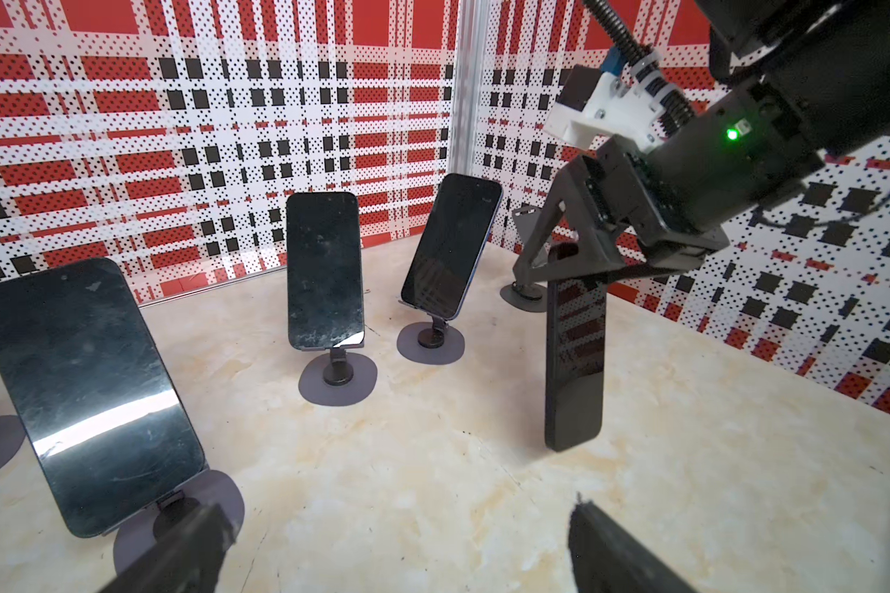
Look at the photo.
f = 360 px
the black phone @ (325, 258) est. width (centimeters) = 7.0
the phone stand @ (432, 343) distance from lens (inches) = 17.2
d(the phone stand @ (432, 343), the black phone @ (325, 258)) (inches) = 6.4
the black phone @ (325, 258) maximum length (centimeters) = 14.5
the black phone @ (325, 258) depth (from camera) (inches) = 13.9
